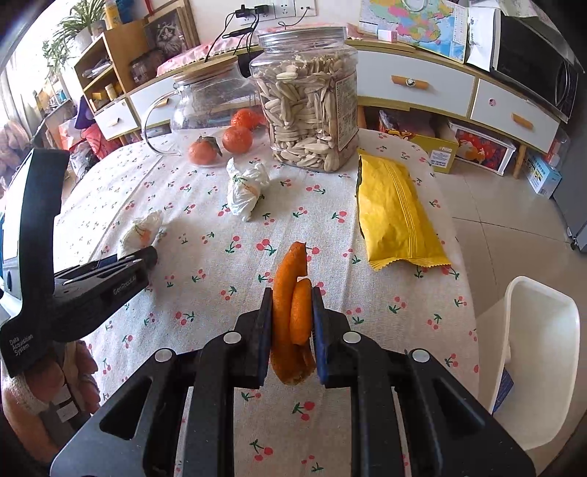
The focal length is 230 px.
[request] how far is the yellow snack bag at column 394, row 220 from the curled orange peel at column 292, row 316 in real life
Use millimeters. No need to be exact. Say it as you would aloud.
[reply] one hundred fifteen millimetres
[request] how far is the spot at column 353, row 167 from the spot at column 429, row 98 in real life
Use millimeters. No need to be exact. Say it as you would aloud.
[reply] six hundred twenty-four millimetres
[request] how far is the spot at column 253, row 406 from the spot at column 351, row 368 in real life
Use millimeters. No need to be exact. Say it as you would aloud.
[reply] ninety-five millimetres
